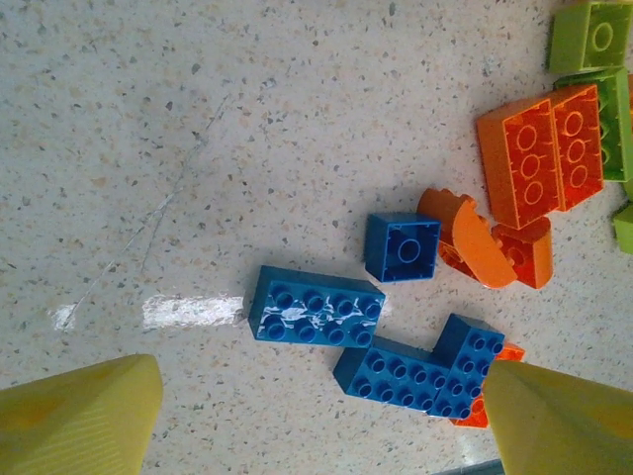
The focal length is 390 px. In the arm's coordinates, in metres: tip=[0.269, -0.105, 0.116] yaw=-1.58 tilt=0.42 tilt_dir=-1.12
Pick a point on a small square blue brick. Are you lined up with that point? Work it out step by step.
Small square blue brick: pixel (403, 247)
Where the gripper would land: (243, 249)
Error right in the picture ≈ 0.080 m
Error up in the picture ≈ -0.004 m
Picture right, in the arm's axes = (cos(yaw), sin(yaw)) = (cos(-1.58), sin(-1.58)) = (-0.009, -1.000)
Picture up, in the arm's axes = (-sin(yaw), cos(yaw)) = (1.000, -0.009)
Move = error right × picture right + error up × picture up = 0.080 × (-0.009, -1.000) + (-0.004) × (1.000, -0.009) = (-0.005, -0.080) m
Target = tip + move = (0.269, -0.105) + (-0.005, -0.080) = (0.264, -0.185) m
Length of the move = √((-0.005)² + (-0.080)²) = 0.080 m
Lined up (within 0.02 m)? 0.080 ≥ 0.02, so no
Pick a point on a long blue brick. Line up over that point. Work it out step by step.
Long blue brick: pixel (316, 305)
Where the gripper would land: (243, 249)
Error right in the picture ≈ 0.031 m
Error up in the picture ≈ -0.027 m
Picture right, in the arm's axes = (cos(yaw), sin(yaw)) = (cos(-1.58), sin(-1.58)) = (-0.009, -1.000)
Picture up, in the arm's axes = (-sin(yaw), cos(yaw)) = (1.000, -0.009)
Move = error right × picture right + error up × picture up = 0.031 × (-0.009, -1.000) + (-0.027) × (1.000, -0.009) = (-0.027, -0.031) m
Target = tip + move = (0.269, -0.105) + (-0.027, -0.031) = (0.242, -0.136) m
Length of the move = √((-0.027)² + (-0.031)²) = 0.041 m
Lined up before the move (within 0.02 m)? 0.041 ≥ 0.02, so no
